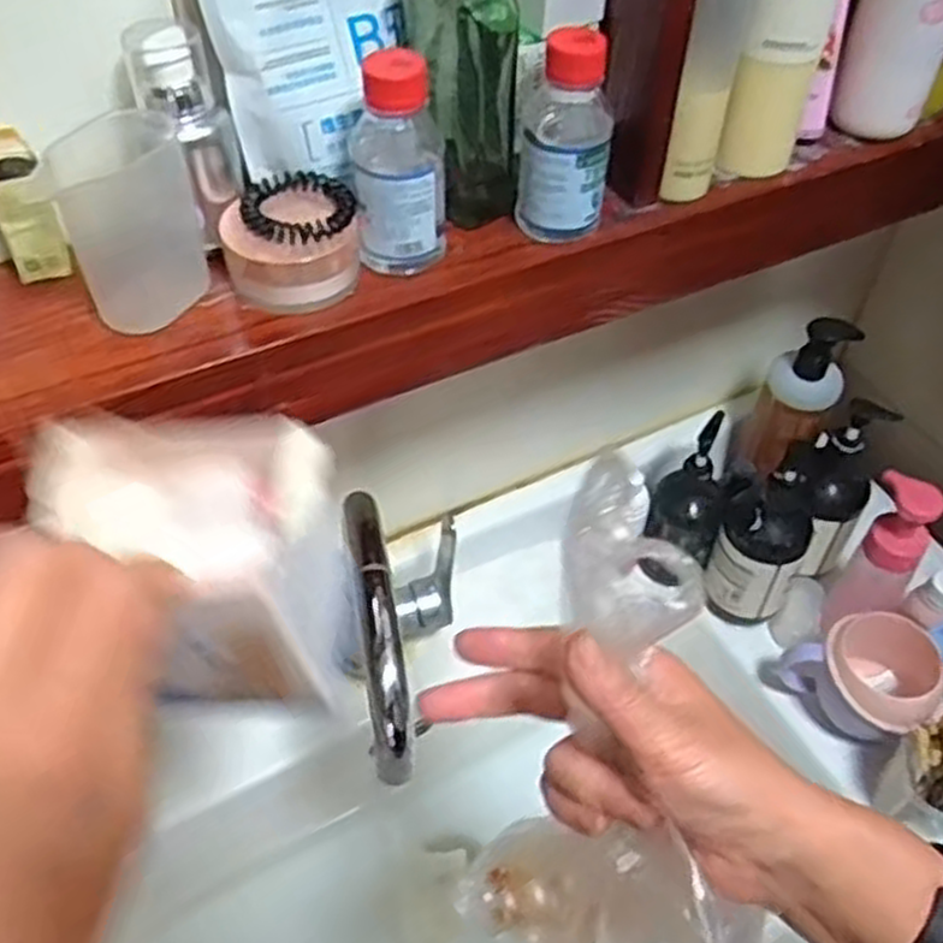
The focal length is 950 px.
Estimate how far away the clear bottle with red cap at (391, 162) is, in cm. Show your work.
Edge pixels: (391, 47), (400, 275)
Physical size ≈ 10.8 cm
Apparent size = √((400 - 391)² + (275 - 47)²) = 228 px
Depth = focal length × physical size / apparent size = 950 × 10.8 / 228 = 45.0 cm
